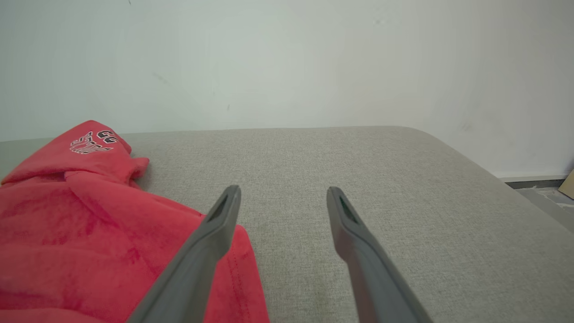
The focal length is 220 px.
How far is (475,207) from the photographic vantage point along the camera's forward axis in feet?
0.79

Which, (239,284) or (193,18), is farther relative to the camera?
(193,18)

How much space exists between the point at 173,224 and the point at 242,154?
18.5 centimetres

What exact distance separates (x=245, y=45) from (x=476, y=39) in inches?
22.81

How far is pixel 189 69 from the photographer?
54.2cm

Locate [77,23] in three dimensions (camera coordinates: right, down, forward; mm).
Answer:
(-484, -360, 478)

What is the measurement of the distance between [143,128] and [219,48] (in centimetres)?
31.0

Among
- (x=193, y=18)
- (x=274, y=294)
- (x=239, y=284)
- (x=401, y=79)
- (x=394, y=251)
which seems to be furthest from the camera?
(x=401, y=79)

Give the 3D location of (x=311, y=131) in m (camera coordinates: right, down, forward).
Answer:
(0.049, -0.092, 0.428)

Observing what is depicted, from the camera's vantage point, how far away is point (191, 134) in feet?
1.34

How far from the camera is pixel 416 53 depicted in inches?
21.36

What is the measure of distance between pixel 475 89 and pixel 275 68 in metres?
0.56

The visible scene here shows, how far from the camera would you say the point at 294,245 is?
194 mm

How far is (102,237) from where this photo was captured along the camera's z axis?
0.18 m

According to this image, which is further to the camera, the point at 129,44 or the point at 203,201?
the point at 129,44

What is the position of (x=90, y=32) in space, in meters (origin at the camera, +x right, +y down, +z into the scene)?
(-0.459, -0.343, 0.489)

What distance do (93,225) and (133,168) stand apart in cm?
6.6

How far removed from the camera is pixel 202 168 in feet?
0.94

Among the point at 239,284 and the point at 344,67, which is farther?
the point at 344,67

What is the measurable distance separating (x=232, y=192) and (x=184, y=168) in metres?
0.22

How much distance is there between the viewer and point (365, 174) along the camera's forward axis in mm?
285

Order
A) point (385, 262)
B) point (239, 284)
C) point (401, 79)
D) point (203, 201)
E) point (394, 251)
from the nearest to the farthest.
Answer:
point (385, 262)
point (239, 284)
point (394, 251)
point (203, 201)
point (401, 79)

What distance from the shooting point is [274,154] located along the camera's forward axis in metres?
0.33
